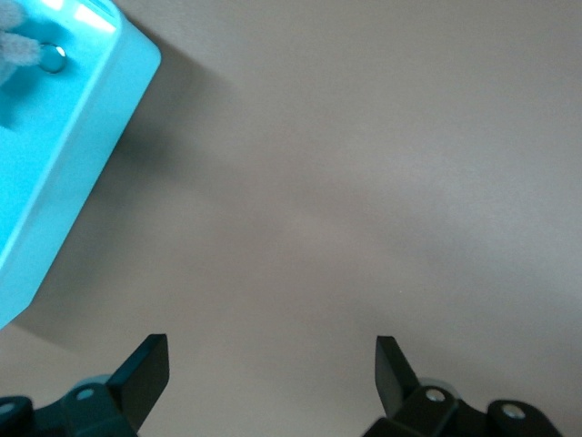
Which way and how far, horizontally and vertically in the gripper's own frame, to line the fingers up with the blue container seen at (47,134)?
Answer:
It's 21.4 centimeters left and 12.8 centimeters up.
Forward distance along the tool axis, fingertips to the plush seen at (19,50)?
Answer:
12.1 centimeters forward.
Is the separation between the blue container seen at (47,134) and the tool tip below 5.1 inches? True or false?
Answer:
False
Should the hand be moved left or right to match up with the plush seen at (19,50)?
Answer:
Looks like left.
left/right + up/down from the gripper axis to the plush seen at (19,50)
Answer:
You'd move 20.1 centimeters left and 18.4 centimeters up.
